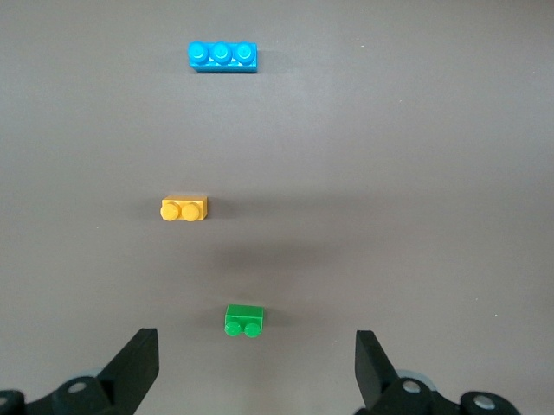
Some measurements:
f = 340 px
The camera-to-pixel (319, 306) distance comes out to 23.7 in.
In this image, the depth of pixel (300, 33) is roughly 19.6 in.
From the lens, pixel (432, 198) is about 22.2 in away.
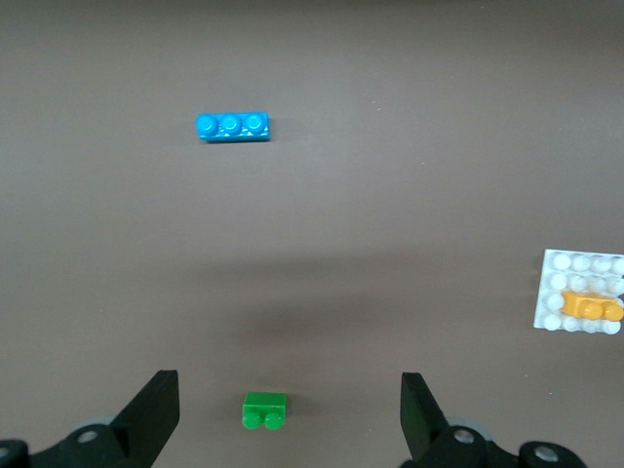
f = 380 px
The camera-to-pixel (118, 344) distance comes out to 22.8 in.
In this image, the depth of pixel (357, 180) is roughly 22.1 in.
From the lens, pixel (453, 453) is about 3.8 in away.
